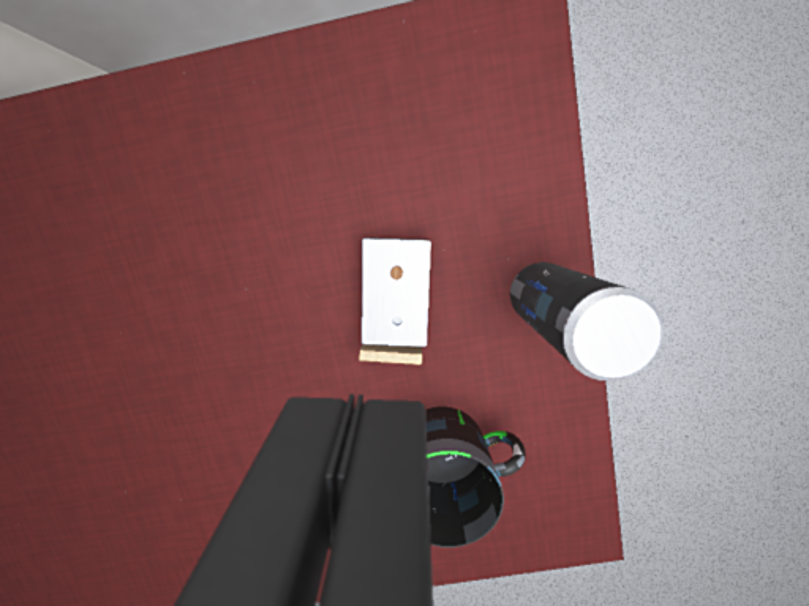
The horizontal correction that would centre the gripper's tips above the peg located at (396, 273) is 0.1 inches.
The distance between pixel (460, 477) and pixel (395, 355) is 5.9 inches.
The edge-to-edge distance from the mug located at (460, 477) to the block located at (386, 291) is 2.7 inches.
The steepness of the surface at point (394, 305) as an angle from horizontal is 0°.
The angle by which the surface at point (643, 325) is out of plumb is 90°.
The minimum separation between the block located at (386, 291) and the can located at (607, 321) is 2.8 inches.
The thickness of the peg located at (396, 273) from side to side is 0.4 inches.
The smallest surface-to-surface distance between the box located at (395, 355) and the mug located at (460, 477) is 2.2 inches.
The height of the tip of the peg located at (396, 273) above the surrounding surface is 0.4 inches.
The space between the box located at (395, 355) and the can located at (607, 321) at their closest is 3.4 inches.
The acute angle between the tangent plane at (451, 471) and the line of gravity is 90°.
